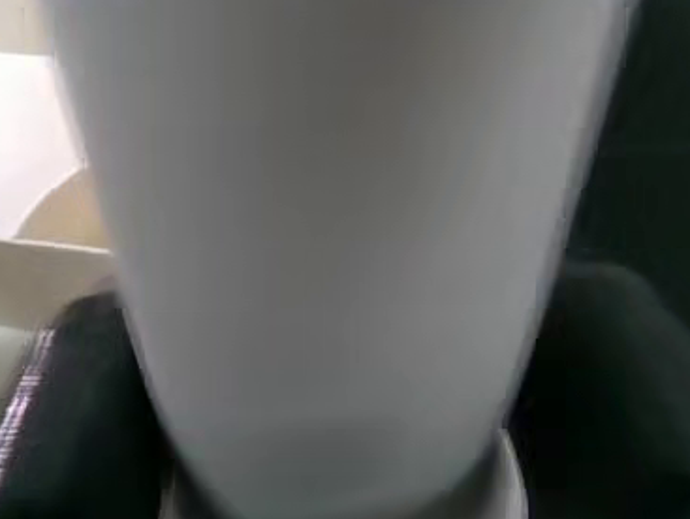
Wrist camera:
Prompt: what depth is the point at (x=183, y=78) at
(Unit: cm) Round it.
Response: It's 5 centimeters away.

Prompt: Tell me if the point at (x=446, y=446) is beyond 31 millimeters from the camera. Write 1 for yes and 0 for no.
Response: 1

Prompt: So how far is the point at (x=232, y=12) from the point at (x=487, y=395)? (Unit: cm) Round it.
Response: It comes to 4 centimeters.

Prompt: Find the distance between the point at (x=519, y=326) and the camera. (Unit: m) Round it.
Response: Maybe 0.06 meters.

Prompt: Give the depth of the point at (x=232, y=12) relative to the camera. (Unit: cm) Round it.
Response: 5 centimeters from the camera.

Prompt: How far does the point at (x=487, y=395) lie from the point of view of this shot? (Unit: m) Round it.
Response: Depth: 0.06 meters.

